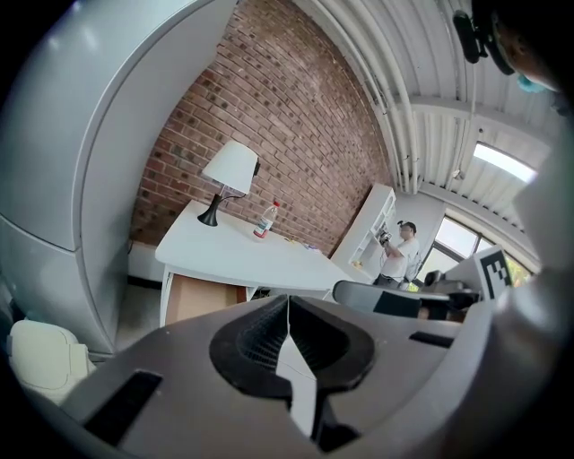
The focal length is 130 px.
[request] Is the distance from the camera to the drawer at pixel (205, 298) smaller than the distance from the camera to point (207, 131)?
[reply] Yes
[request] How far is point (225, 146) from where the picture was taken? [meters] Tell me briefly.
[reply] Point (225, 146) lies at roughly 0.461 meters from the camera.
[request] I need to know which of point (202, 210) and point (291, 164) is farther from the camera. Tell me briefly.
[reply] Of the pair point (202, 210) and point (291, 164), the one farther out is point (291, 164).
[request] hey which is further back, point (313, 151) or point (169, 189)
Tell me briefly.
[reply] Depth comparison of point (313, 151) and point (169, 189): the farther is point (313, 151).
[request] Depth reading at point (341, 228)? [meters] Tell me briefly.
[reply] Along the camera's viewing axis, point (341, 228) is 1.805 meters out.
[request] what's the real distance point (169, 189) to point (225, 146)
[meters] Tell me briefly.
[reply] Taking depth into account, point (169, 189) and point (225, 146) are 0.479 meters apart.
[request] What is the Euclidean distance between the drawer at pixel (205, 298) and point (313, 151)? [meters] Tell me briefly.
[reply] The actual distance between the drawer at pixel (205, 298) and point (313, 151) is close to 1.223 meters.
